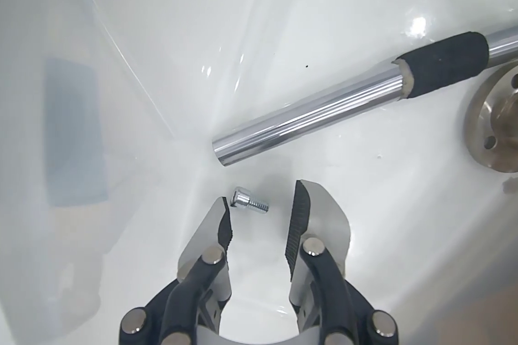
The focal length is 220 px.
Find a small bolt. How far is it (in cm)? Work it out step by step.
Pixel: (242, 198)
Edge pixels: (232, 195), (268, 203)
Apparent span = sqrt((268 - 232)**2 + (203 - 195)**2) = 37 px
Actual span ~ 2.5 cm
Depth = focal length * actual span / apparent span = 220 * 2.5 / 37 = 14.9 cm
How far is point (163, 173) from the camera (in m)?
0.15
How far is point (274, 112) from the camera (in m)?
0.13
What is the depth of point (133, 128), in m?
0.13
